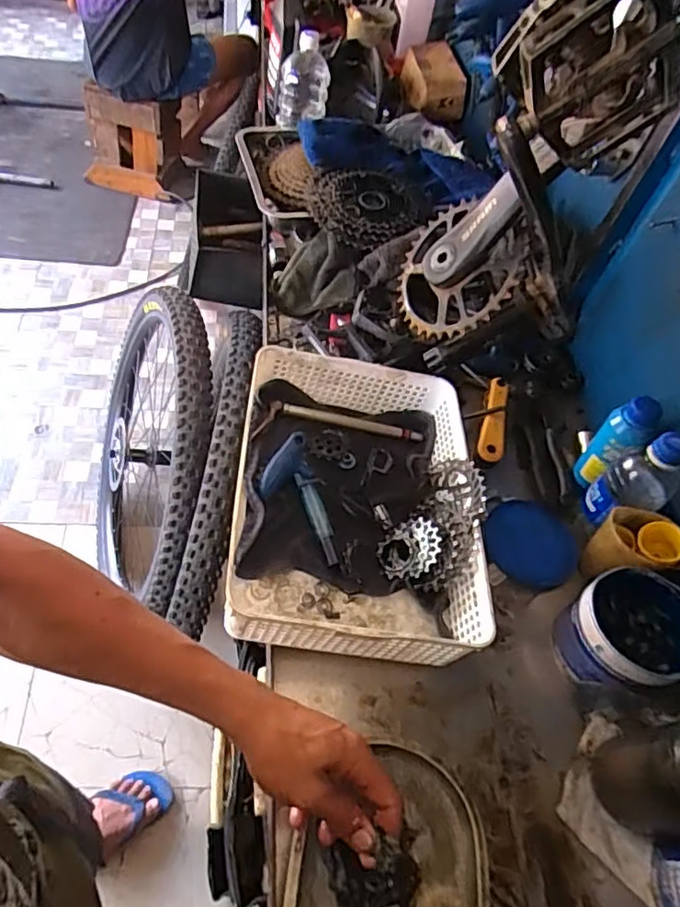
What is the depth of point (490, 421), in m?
0.74
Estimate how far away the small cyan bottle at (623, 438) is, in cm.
66.7
